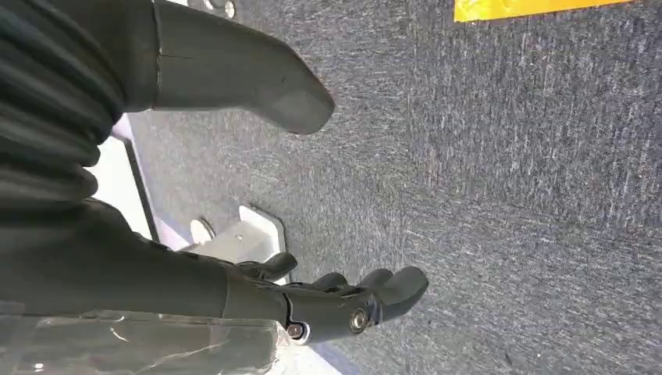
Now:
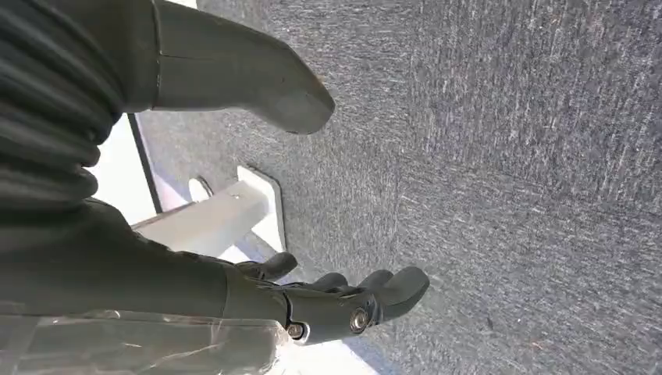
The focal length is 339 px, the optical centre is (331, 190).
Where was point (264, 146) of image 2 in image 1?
[265, 185]
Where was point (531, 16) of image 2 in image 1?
[521, 54]
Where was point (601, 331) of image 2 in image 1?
[627, 364]
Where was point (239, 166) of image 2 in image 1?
[241, 206]
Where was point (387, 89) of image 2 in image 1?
[386, 126]
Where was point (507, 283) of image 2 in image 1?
[523, 317]
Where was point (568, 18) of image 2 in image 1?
[557, 55]
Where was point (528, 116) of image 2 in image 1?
[527, 148]
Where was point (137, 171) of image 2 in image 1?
[138, 214]
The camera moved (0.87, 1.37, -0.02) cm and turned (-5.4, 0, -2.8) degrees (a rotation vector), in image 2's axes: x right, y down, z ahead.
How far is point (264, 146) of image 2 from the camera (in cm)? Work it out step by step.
Match in image 1: (265, 185)
Lens distortion: small
Corrected for the turn = (265, 185) rotated by (5.4, 0, 2.8) degrees = (266, 150)
Disparity in y = 150 − 146 = 4 px, too small to triangulate
Depth by eye ≈ 112.9 cm
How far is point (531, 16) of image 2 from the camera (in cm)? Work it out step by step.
Match in image 1: (521, 54)
Lens distortion: small
Corrected for the turn = (521, 54) rotated by (5.4, 0, 2.8) degrees = (537, 25)
Disparity in y = 25 − 16 = 9 px, too small to triangulate
Depth by eye ≈ 48.2 cm
